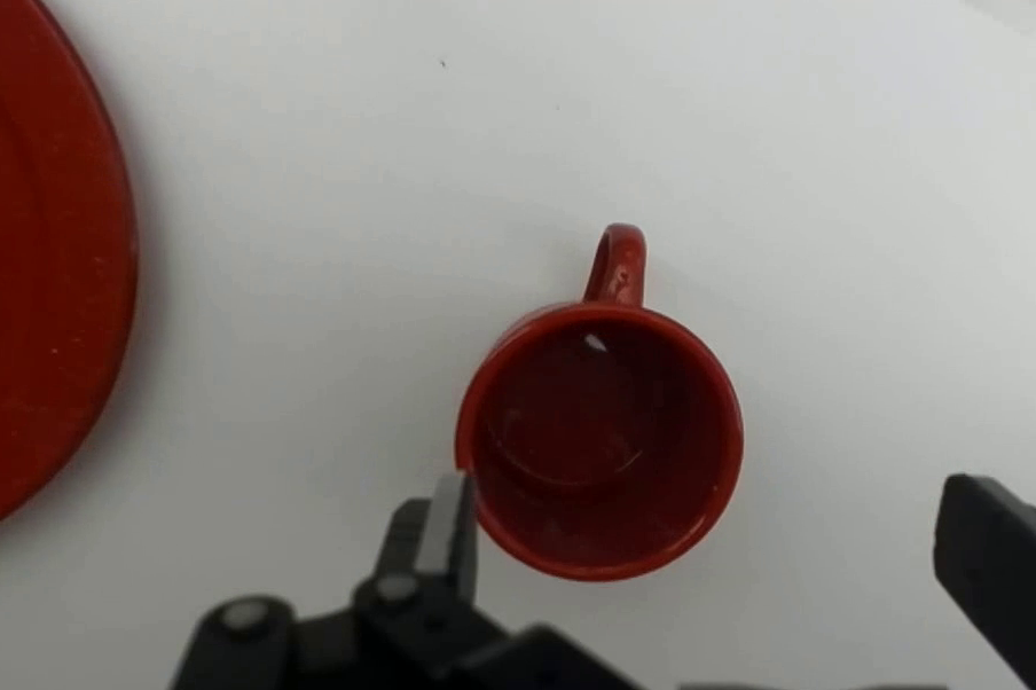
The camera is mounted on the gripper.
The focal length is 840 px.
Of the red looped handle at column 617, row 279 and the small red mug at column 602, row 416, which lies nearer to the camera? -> The red looped handle is closer.
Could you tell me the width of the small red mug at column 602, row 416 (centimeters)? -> About 9.3 centimeters.
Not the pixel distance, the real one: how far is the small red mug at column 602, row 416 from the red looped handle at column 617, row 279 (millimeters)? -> Estimated: 86 millimeters.
